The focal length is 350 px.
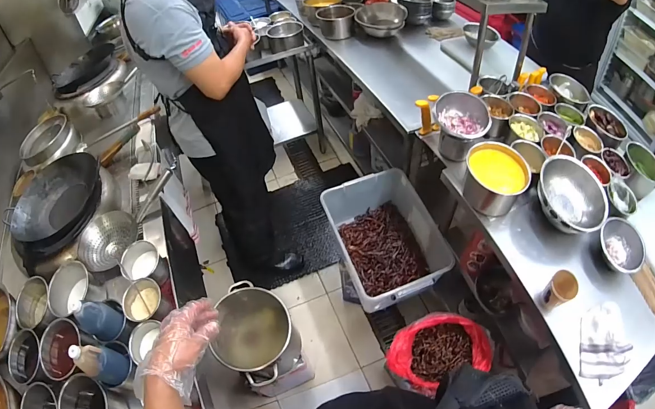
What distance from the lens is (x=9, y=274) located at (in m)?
1.000

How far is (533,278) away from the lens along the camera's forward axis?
72.9cm

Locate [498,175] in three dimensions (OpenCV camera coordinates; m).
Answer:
(0.418, -0.076, 0.773)

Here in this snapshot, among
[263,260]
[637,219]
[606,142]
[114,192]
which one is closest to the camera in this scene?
[637,219]

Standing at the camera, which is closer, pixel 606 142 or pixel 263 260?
pixel 606 142

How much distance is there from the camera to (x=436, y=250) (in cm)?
116.8

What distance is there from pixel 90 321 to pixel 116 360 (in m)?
0.108

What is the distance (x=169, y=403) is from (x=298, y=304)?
1.272m

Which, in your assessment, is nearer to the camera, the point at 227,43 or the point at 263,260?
the point at 227,43

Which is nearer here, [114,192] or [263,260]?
[114,192]

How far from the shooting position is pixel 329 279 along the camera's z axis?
167.1 centimetres

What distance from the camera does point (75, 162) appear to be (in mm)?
1086

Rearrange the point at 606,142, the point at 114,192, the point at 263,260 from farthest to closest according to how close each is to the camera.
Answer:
the point at 263,260
the point at 114,192
the point at 606,142

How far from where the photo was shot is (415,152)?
1.129 metres

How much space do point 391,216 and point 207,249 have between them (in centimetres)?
100.8

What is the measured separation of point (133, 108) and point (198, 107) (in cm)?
97.9

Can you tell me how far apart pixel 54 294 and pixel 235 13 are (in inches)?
108.07

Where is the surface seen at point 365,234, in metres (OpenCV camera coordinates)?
(0.149, 0.116, 1.337)

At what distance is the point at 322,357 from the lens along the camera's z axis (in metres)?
1.423

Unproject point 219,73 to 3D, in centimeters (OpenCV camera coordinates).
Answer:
(-28.9, -35.8, 85.9)

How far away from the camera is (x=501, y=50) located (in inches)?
48.07

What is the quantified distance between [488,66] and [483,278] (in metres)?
0.796

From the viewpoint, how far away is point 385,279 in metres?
1.220
